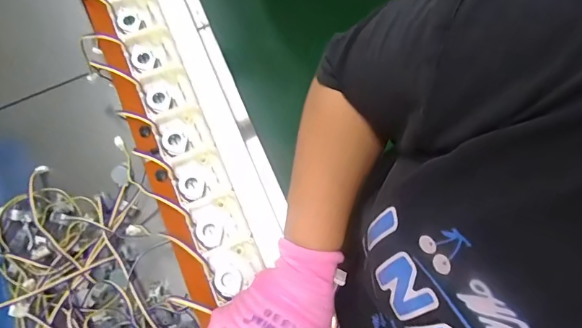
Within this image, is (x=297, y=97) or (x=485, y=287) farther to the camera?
(x=297, y=97)

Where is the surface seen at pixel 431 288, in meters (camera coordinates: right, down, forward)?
(0.085, 0.075, 0.244)

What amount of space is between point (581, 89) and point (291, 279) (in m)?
0.24

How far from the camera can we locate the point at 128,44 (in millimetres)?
447

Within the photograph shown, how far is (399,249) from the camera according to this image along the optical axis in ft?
0.86

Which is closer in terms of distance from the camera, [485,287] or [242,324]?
[485,287]

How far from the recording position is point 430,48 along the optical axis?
0.23 metres

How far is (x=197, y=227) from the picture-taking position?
1.289 ft

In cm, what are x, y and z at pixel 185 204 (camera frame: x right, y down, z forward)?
(-10.3, 4.0, 39.6)

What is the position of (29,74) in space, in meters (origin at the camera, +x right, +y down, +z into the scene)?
(-1.039, -0.353, 1.634)

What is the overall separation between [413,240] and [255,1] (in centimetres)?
155.9

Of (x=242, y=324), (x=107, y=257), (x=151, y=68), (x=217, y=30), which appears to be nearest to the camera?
(x=242, y=324)

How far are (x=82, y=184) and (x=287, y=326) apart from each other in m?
0.43

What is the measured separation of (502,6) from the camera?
0.19 meters

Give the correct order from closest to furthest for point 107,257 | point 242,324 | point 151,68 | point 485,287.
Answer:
point 485,287 < point 242,324 < point 151,68 < point 107,257

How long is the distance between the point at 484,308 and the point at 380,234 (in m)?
0.08

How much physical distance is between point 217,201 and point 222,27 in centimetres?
134.6

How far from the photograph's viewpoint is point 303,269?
34.1 cm

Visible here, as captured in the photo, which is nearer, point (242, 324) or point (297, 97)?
point (242, 324)

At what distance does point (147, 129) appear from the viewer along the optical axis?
42.3 centimetres

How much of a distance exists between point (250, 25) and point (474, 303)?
1.57m

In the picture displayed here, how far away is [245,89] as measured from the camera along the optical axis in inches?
65.70

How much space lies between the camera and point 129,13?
458mm
